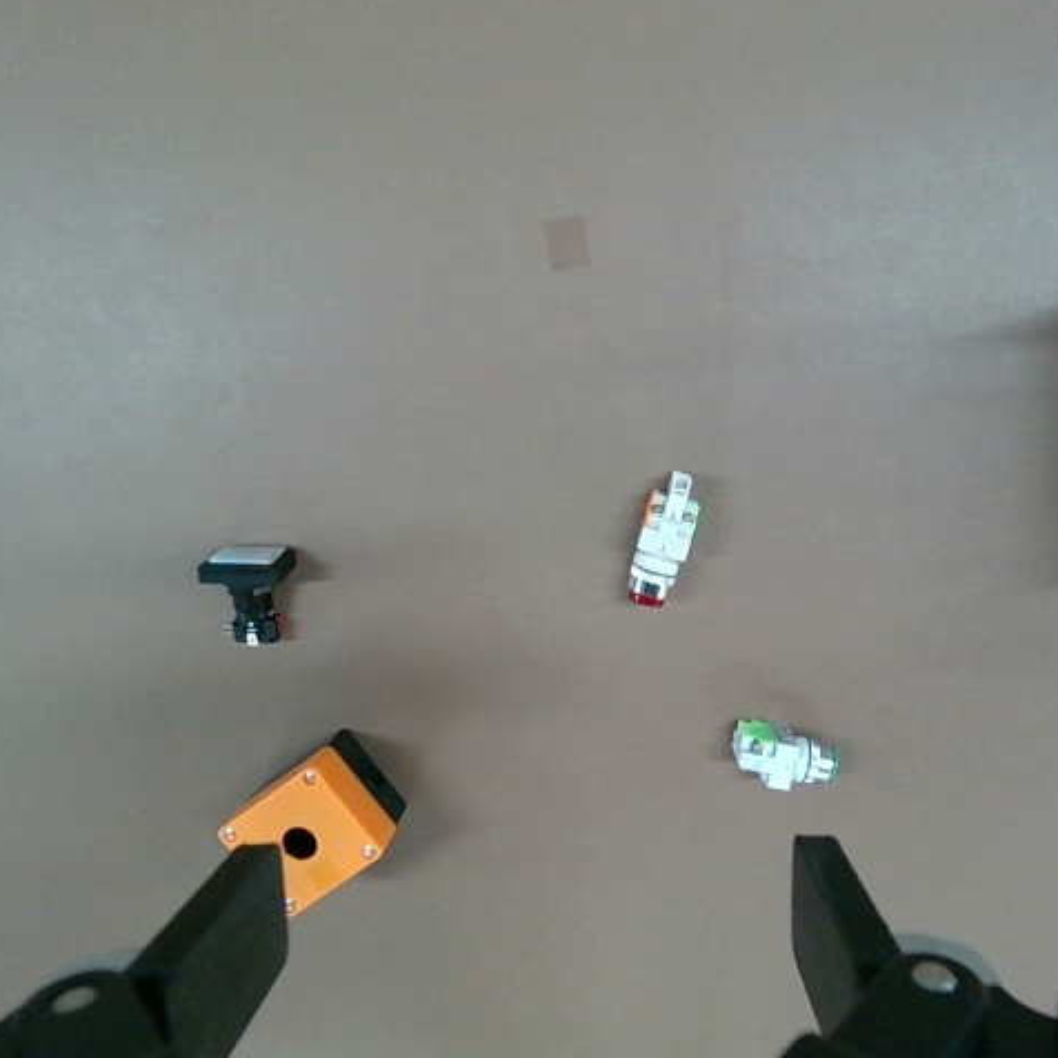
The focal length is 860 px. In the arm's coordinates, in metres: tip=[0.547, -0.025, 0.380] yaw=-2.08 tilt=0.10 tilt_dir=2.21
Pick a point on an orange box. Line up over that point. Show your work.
Orange box: at (314, 819)
Spot straight below the gripper: (606, 524)
Error right in the image ≈ -0.178 m
Error up in the image ≈ -0.168 m
Image right, in the arm's axes = (cos(yaw), sin(yaw)) = (cos(-2.08), sin(-2.08)) = (-0.487, -0.873)
Image up, in the arm's axes = (-sin(yaw), cos(yaw)) = (0.873, -0.487)
Move = error right · image right + error up · image up = -0.178 · (-0.487, -0.873) + (-0.168) · (0.873, -0.487) = (-0.060, 0.237) m
Target = tip + move = (0.547, -0.025) + (-0.060, 0.237) = (0.487, 0.212) m
Length of the move = √((-0.060)² + 0.237²) = 0.244 m
Lined up before moving (within 0.02 m)? 0.244 ≥ 0.02, so no
